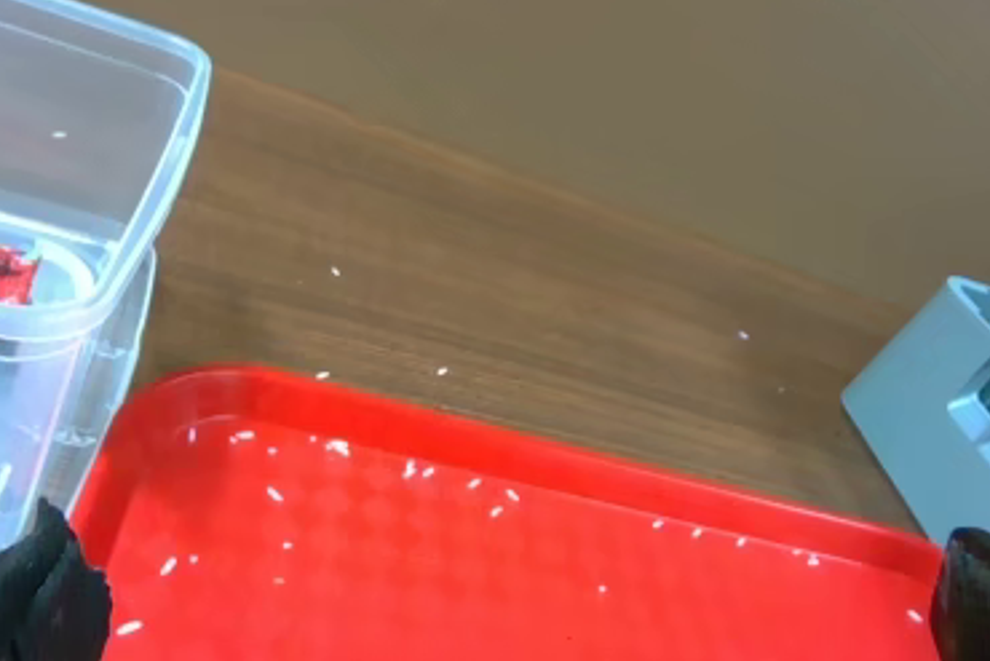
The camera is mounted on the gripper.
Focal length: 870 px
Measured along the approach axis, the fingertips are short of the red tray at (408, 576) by 0.151 m.
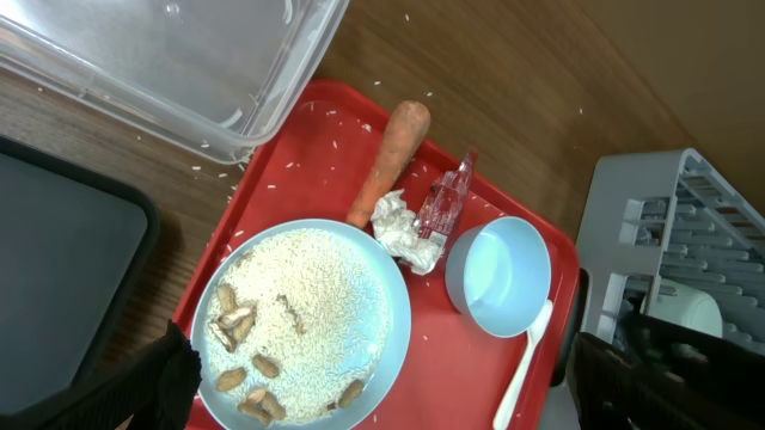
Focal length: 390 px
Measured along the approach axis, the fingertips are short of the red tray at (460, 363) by 0.228 m.
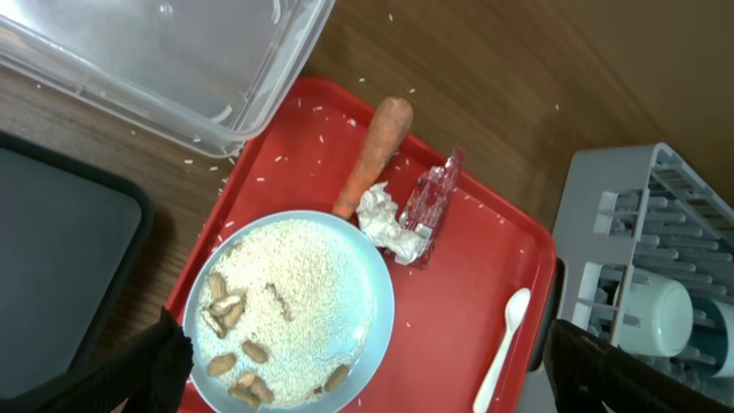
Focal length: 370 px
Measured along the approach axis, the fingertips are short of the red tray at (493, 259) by 0.305 m.
